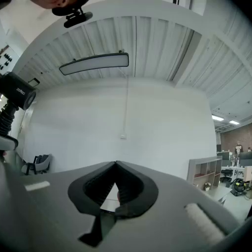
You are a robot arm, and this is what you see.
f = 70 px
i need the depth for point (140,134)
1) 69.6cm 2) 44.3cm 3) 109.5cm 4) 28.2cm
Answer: 3
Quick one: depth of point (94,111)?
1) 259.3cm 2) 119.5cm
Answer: 2
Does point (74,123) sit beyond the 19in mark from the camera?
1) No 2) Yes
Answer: 2
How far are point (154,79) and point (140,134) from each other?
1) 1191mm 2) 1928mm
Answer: 1
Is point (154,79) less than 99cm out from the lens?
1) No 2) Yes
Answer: 1
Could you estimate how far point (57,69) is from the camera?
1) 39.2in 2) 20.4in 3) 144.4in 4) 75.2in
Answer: 1
